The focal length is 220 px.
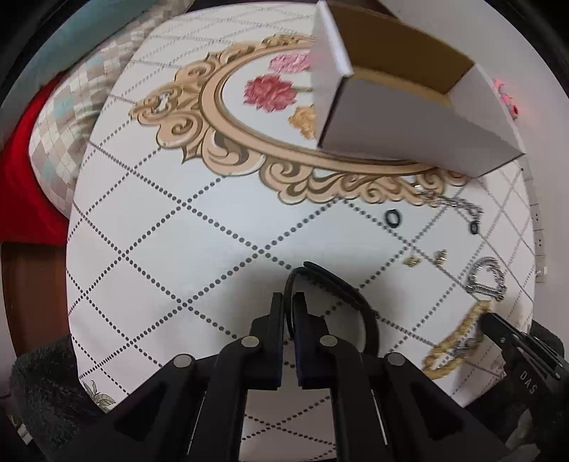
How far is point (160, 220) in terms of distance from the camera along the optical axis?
0.135m

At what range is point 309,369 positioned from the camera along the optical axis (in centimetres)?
6.8

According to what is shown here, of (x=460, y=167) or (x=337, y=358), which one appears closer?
(x=337, y=358)

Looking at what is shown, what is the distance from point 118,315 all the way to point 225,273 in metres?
0.098

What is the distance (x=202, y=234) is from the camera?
136mm

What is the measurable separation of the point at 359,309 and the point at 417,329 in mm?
59

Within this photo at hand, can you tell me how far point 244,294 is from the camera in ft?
0.437

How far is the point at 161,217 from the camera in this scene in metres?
0.135

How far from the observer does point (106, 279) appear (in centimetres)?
12.7

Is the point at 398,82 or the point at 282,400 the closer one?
the point at 282,400

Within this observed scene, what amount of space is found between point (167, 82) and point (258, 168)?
0.145m

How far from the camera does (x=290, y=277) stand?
5.25 inches

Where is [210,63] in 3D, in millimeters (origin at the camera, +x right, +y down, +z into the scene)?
(-76, -177, 153)

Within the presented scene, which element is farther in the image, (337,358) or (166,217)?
(166,217)

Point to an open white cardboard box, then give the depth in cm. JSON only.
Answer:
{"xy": [409, 117], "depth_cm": 9.9}

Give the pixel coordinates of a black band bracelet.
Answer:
(341, 291)

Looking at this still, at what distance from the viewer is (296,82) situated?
6.07 inches

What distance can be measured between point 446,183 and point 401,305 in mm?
116

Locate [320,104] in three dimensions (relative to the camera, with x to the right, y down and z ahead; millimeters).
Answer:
(24, -93, 126)
